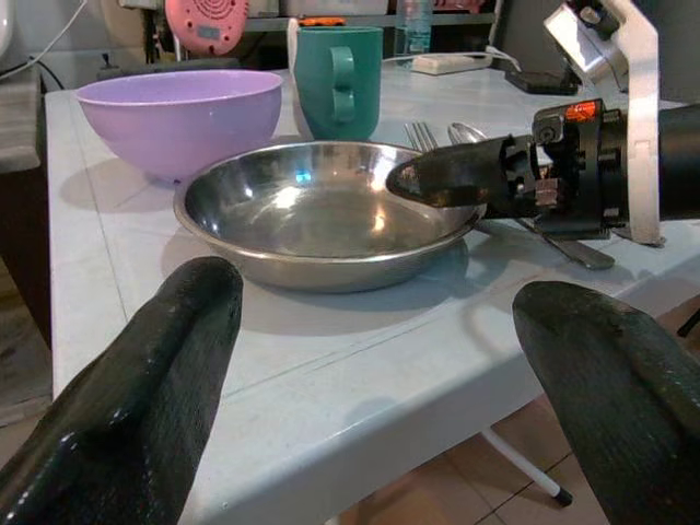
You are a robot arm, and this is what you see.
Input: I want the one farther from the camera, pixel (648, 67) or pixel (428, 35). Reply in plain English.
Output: Probably pixel (428, 35).
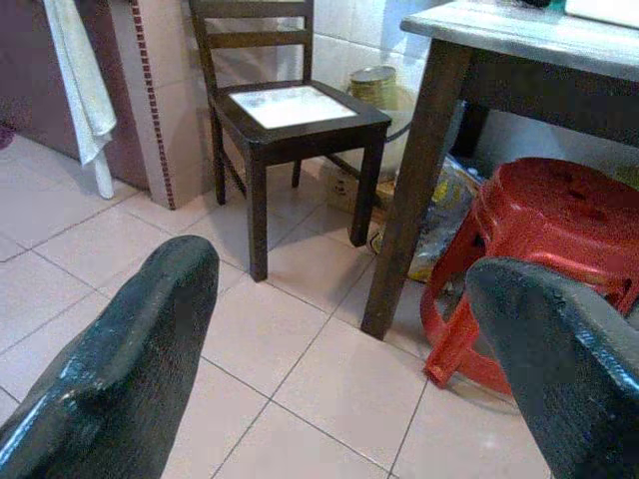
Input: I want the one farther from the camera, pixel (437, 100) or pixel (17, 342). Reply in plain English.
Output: Probably pixel (17, 342).
